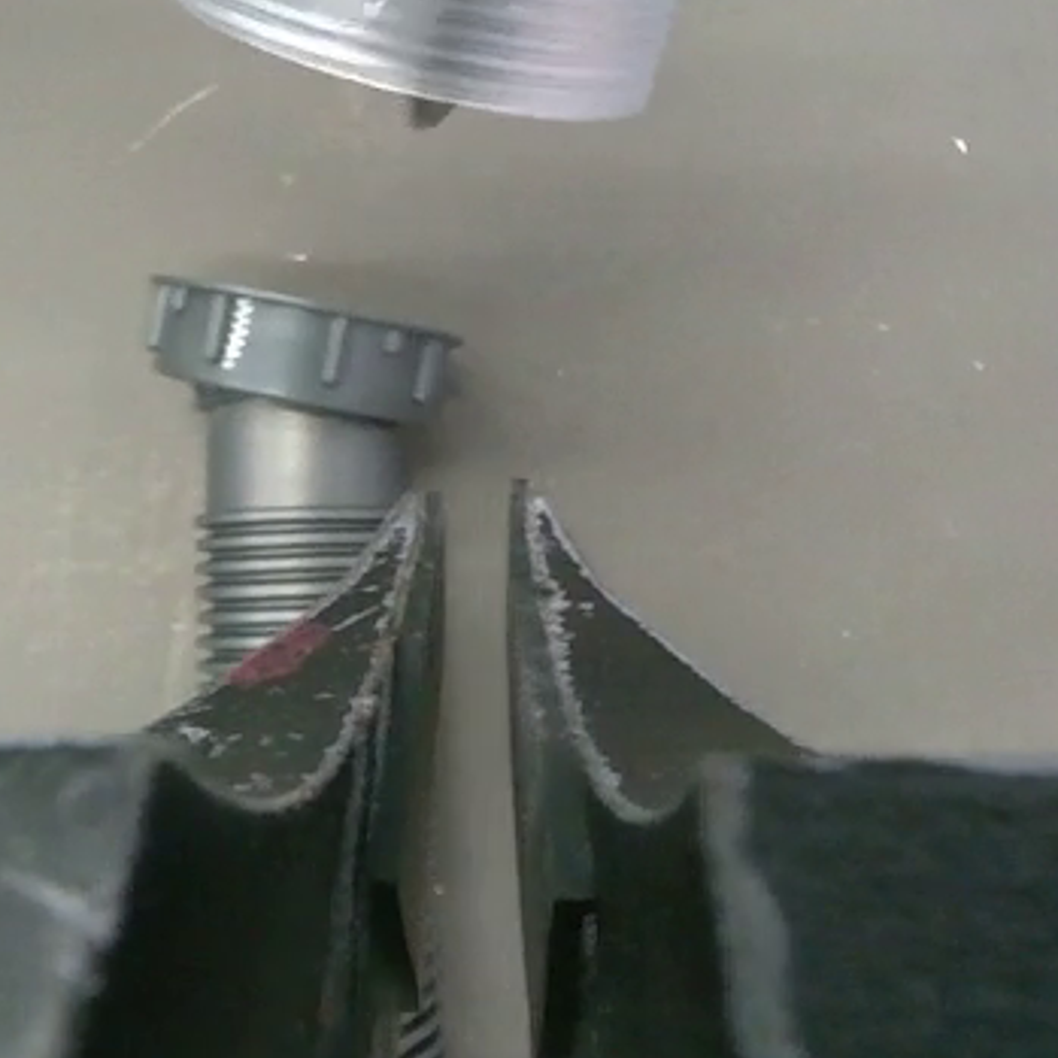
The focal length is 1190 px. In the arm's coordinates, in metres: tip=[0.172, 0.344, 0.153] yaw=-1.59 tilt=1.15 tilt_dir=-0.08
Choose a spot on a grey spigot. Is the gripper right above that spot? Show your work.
Grey spigot: at (310, 389)
Going straight down, the gripper lands at: (401, 600)
Gap right in the image ≈ -0.023 m
Gap up in the image ≈ 0.036 m
Image right, in the arm's axes = (cos(yaw), sin(yaw)) = (cos(-1.59), sin(-1.59)) = (-0.019, -1.000)
Image up, in the arm's axes = (-sin(yaw), cos(yaw)) = (1.000, -0.019)
Move = gap right · image right + gap up · image up = -0.023 · (-0.019, -1.000) + 0.036 · (1.000, -0.019) = (0.036, 0.022) m
Goal = tip + move = (0.172, 0.344) + (0.036, 0.022) = (0.208, 0.366) m
Distance to move = √(0.036² + 0.022²) = 0.042 m
Lined up (within 0.02 m)? 0.042 ≥ 0.02, so no
